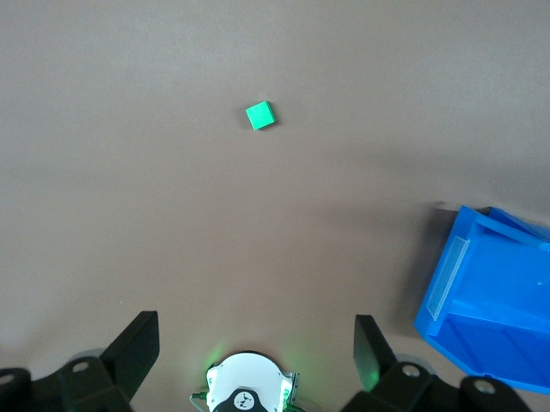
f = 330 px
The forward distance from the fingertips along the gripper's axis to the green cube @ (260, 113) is 14.5in.
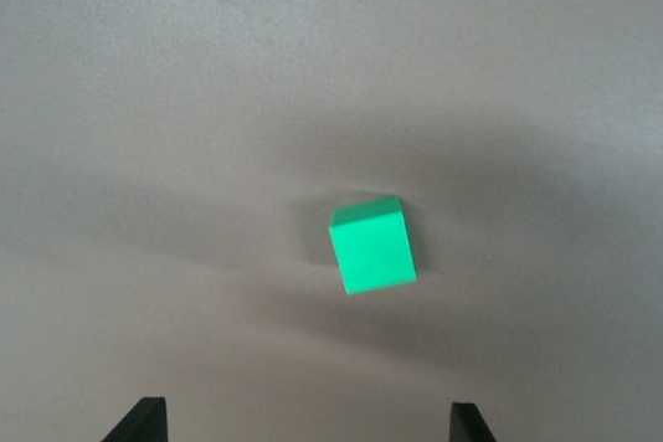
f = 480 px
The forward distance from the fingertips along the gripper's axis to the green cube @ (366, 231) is 2.2in.
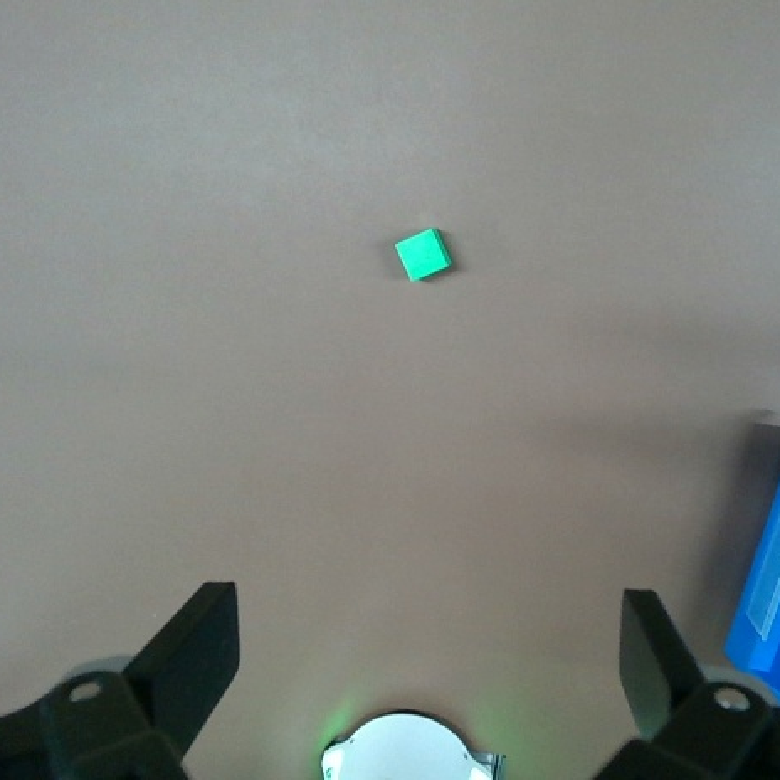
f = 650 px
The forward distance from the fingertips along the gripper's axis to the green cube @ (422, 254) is 15.7in.
